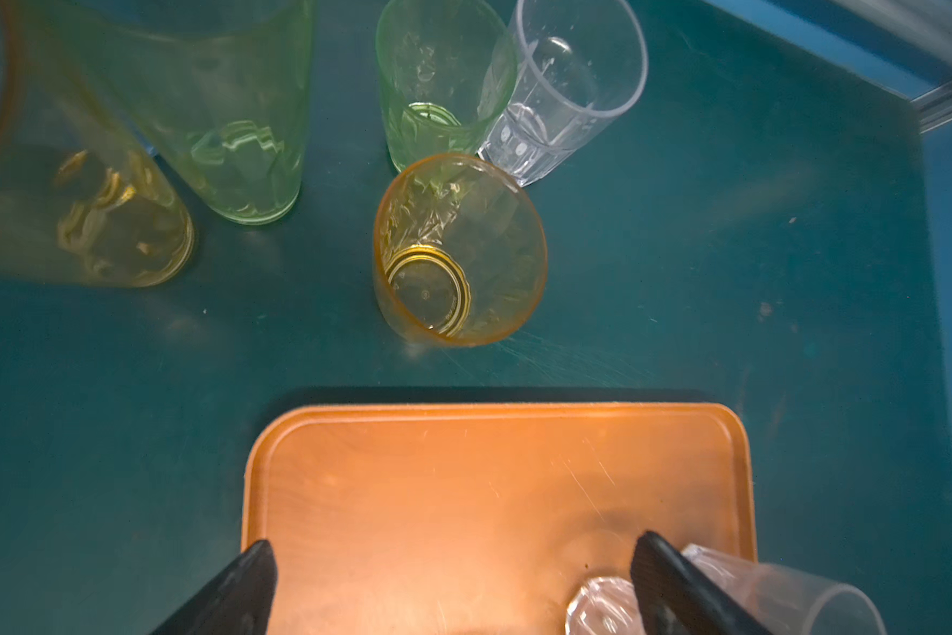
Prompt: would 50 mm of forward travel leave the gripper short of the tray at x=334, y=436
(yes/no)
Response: Yes.

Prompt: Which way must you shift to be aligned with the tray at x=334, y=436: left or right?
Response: Left.

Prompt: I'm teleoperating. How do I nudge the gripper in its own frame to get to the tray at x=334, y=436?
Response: Left: 70 mm, down: 58 mm and forward: 114 mm.

